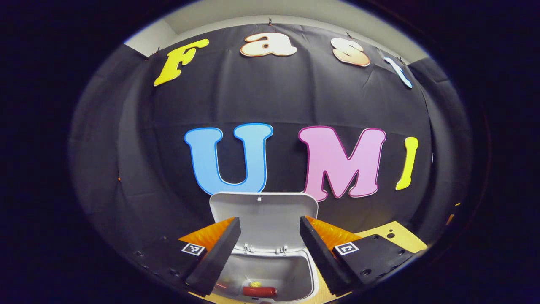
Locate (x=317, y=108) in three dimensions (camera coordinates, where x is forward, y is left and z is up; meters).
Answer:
(0.404, -0.156, 0.184)

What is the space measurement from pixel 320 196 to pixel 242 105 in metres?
0.457

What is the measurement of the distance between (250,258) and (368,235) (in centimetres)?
69.7

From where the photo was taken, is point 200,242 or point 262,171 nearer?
point 200,242

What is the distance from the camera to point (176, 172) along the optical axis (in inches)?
19.07

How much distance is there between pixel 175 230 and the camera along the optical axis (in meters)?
0.548

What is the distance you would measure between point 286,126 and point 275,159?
0.125m

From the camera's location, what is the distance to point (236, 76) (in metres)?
0.396

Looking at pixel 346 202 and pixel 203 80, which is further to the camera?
pixel 346 202

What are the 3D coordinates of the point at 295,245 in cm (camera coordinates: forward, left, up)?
(23.4, -5.7, -22.2)

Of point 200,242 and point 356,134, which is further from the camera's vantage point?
point 356,134

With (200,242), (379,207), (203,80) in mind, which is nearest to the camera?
(200,242)

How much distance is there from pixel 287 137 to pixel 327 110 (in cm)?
17.6

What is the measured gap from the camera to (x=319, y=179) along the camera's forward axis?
443 millimetres

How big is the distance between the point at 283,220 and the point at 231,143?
32.3cm

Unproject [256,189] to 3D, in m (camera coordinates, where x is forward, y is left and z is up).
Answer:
(0.462, 0.050, -0.130)

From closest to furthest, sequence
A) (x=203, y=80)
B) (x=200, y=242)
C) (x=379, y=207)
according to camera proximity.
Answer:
(x=200, y=242), (x=203, y=80), (x=379, y=207)

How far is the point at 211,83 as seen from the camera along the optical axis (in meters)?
0.399

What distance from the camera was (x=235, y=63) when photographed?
38.7cm

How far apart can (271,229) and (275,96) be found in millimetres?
426

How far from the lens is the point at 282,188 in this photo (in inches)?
18.20

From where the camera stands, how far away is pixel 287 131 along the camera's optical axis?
42.4 centimetres

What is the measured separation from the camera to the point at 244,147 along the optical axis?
434 millimetres
